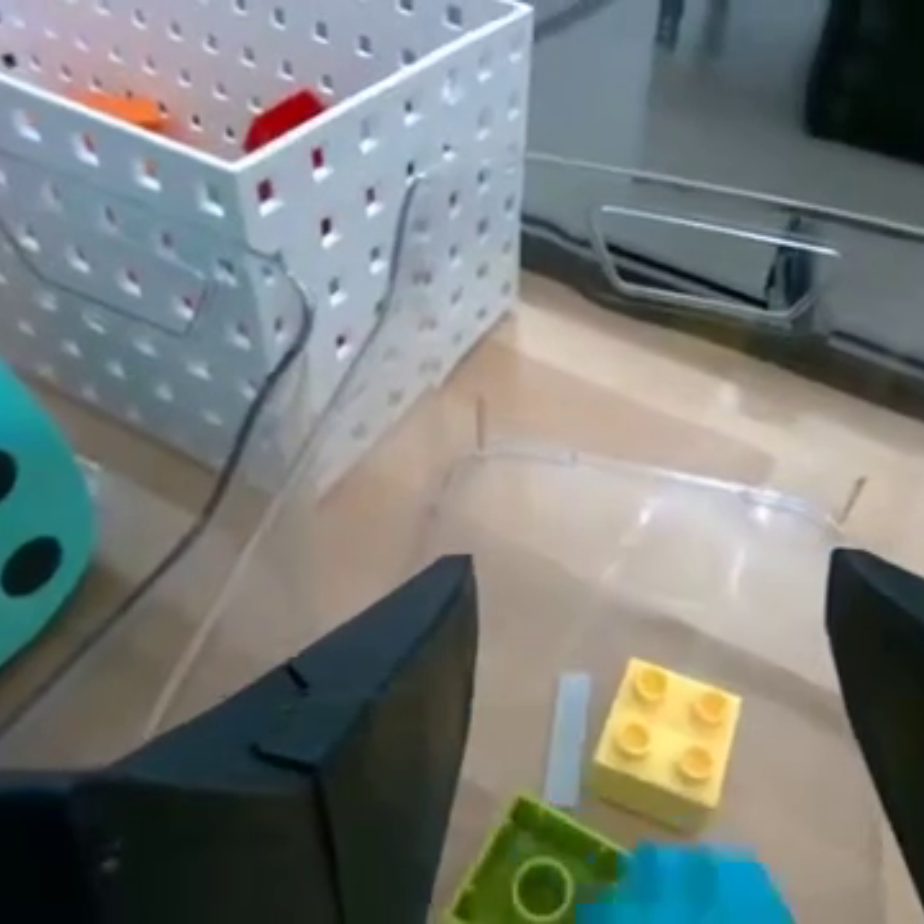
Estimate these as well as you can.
Question: To sit in the horizontal centre of the image, should the yellow block near x=660, y=758 move right or left?
Answer: left

Question: Quick one: is the gripper right or left of the green block near x=547, y=868 in the frame?
Answer: right

Question: If the gripper has to reach the green block near x=547, y=868, which way should it move vertically in the image, up or down?
Answer: down

